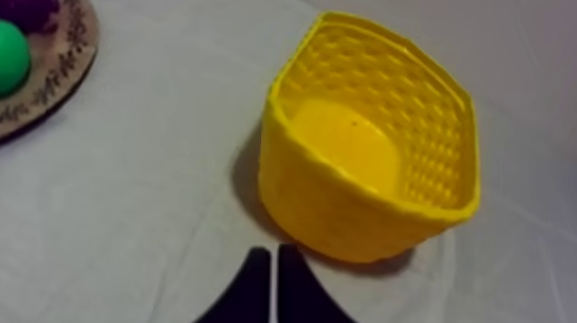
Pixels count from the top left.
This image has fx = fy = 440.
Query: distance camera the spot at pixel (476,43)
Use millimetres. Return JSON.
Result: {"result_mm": 593}
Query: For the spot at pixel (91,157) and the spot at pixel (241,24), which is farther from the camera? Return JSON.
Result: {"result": "spot at pixel (241,24)"}
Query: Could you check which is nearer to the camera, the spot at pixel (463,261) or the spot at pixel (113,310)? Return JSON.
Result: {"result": "spot at pixel (113,310)"}
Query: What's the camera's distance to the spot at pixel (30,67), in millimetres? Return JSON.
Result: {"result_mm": 353}
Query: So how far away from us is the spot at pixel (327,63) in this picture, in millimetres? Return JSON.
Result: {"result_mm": 432}
